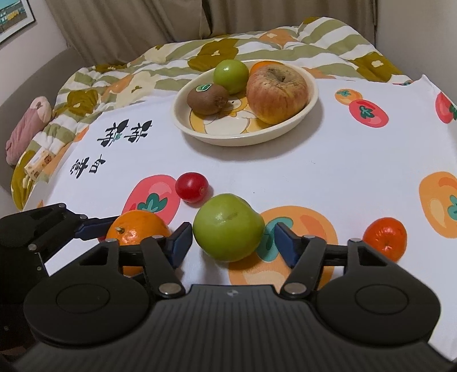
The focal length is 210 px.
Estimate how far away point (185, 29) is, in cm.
103.1
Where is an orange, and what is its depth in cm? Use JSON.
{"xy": [132, 226], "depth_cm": 14.8}
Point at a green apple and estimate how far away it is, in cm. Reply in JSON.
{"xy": [229, 229], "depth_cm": 12.8}
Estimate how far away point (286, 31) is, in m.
0.943
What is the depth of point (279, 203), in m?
0.194
